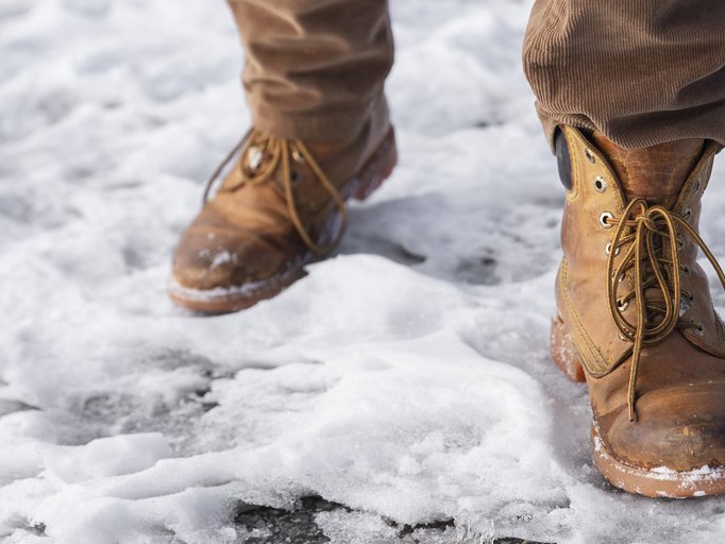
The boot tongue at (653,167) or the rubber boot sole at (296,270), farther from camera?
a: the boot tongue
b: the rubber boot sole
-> b
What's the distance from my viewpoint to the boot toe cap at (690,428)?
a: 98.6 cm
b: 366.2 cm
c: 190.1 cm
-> a
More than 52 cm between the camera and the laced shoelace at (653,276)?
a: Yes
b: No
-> a
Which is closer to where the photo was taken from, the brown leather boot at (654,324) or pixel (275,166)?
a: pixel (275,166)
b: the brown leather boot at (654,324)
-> b
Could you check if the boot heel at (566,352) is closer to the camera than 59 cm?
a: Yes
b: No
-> b
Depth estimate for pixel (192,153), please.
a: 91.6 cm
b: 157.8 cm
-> b
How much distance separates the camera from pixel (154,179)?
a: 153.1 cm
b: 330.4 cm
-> a
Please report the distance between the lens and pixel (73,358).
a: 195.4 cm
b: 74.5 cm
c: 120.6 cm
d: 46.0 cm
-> c
